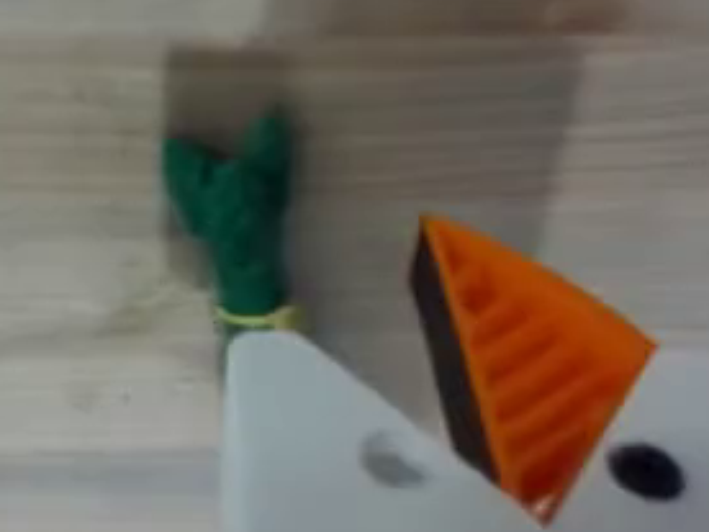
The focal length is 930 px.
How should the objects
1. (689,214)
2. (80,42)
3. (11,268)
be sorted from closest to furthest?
(80,42), (11,268), (689,214)

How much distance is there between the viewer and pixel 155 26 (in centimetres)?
23.3

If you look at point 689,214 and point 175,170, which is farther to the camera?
point 689,214

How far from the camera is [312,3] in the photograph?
23.8cm

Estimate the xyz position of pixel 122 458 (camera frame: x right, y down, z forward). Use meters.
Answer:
(-0.073, 0.061, 0.289)

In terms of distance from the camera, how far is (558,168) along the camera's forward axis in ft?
0.89

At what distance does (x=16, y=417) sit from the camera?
277 mm

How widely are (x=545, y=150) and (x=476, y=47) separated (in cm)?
3.6

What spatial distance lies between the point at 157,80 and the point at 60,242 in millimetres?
55

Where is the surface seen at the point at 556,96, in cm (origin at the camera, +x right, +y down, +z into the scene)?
(5.2, -4.5, 26.1)

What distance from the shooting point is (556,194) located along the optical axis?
0.901 ft

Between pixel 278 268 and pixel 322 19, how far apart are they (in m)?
0.07

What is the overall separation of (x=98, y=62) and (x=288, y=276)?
0.266 feet

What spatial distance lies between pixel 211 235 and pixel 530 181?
0.295ft

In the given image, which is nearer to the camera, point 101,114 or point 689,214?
point 101,114

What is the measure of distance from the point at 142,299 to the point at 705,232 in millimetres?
162

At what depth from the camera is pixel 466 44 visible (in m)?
0.25

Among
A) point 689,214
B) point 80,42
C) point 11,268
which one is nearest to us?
point 80,42

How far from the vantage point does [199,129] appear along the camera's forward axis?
0.25m

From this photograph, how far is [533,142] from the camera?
26.6 cm

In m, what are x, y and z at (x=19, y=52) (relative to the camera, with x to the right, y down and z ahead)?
(-0.085, -0.055, 0.229)

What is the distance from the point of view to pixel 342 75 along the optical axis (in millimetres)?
248
